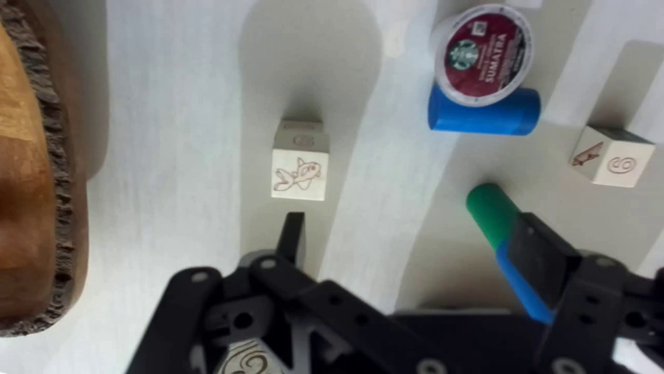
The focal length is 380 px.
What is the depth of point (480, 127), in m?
0.225
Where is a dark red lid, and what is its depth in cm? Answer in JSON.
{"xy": [485, 54], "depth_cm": 19.1}
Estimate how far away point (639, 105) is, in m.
0.250
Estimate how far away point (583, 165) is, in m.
0.255
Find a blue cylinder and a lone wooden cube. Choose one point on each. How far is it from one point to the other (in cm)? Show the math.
Blue cylinder: at (482, 111), depth ≈ 21.9 cm
Lone wooden cube: at (614, 157), depth ≈ 23.6 cm
Offset across the image ≈ 9.2 cm
Depth offset = 23.6 − 21.9 = 1.7 cm
Total distance = √(offset across the image² + depth offset²) = √(9.2² + 1.7²) = 9.4 cm
